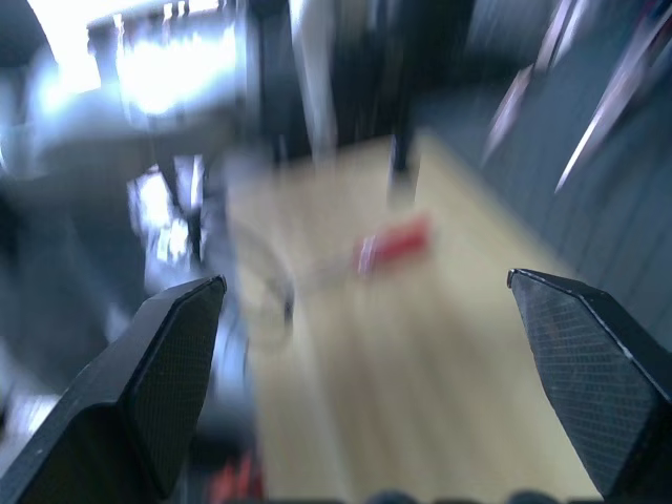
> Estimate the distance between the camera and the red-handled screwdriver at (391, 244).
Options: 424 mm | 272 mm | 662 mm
424 mm
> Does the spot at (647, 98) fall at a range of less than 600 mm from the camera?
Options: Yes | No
Yes
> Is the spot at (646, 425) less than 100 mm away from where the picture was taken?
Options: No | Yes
Yes
